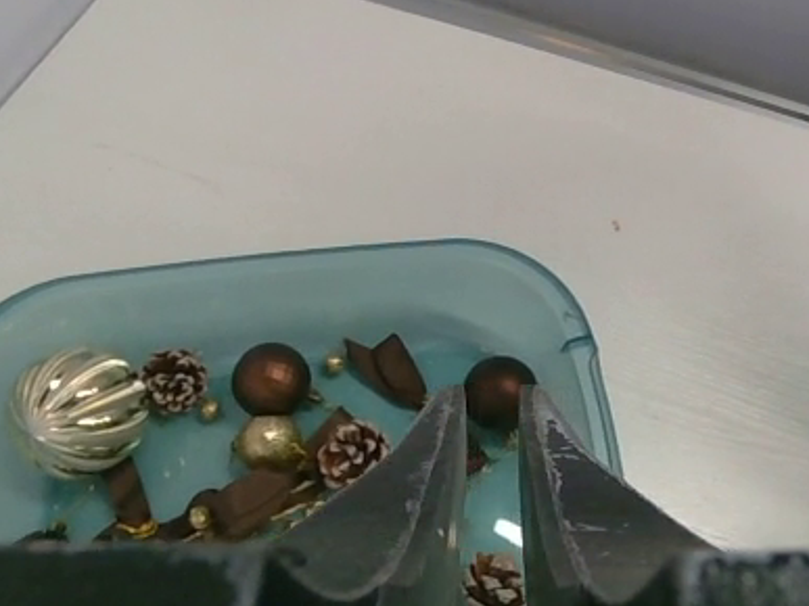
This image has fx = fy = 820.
**Before I do anything, I need to know how wide the brown ball near [272, 375] is. Use mm.**
45

**Which one is closer up, the pine cone near [496, 592] or the tray?**
pine cone

**Guess how far the brown ball near [272, 375] is from the lens. Use mm.**
490

